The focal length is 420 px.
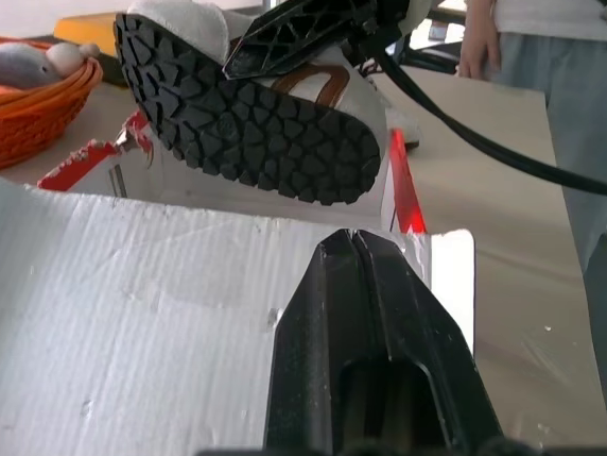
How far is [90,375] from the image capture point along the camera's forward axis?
0.121m

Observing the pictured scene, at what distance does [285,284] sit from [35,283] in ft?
0.269

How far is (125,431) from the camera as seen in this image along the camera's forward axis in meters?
0.113

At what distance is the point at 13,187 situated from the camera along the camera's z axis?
0.502ft

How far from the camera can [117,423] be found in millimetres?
114

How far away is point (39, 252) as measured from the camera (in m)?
0.143

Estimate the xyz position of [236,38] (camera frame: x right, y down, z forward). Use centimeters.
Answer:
(-2.7, -7.7, 17.0)

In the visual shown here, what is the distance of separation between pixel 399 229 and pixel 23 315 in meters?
0.140

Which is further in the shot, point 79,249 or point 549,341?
point 549,341

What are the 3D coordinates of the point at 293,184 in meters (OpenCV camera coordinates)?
(-0.004, -0.020, 0.189)

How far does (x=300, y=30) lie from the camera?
16.5 centimetres

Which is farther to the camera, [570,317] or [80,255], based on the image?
[570,317]

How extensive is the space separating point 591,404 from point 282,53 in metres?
0.241

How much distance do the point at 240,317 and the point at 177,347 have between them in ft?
0.064

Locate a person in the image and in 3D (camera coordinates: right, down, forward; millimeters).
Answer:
[556,86], at (506, -283, 812)

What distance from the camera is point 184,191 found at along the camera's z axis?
0.303 meters

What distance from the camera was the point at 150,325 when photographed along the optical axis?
126mm

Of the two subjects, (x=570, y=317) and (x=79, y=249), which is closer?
(x=79, y=249)
